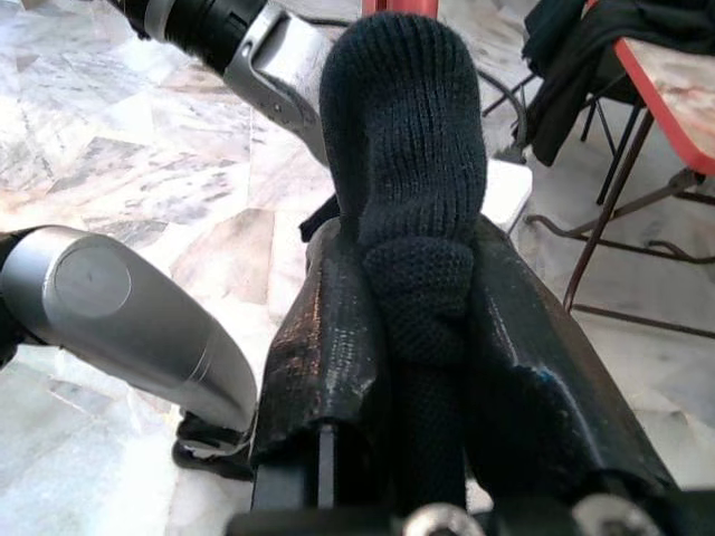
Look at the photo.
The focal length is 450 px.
3D dist the spot at pixel (218, 391) to the spot at pixel (351, 143)	40 cm
estimated depth of the spot at pixel (129, 487)	78 cm
depth offset the spot at pixel (150, 322) relative to the spot at pixel (415, 246)	27 cm
closer to viewer the spot at pixel (218, 391) vs the spot at pixel (351, 143)	The spot at pixel (351, 143)
camera distance the spot at pixel (112, 400) minus the spot at pixel (426, 21)	80 cm
distance between the spot at pixel (415, 246) and the spot at pixel (150, 322)	32 cm
range the spot at pixel (112, 400) to the spot at pixel (129, 487)	17 cm
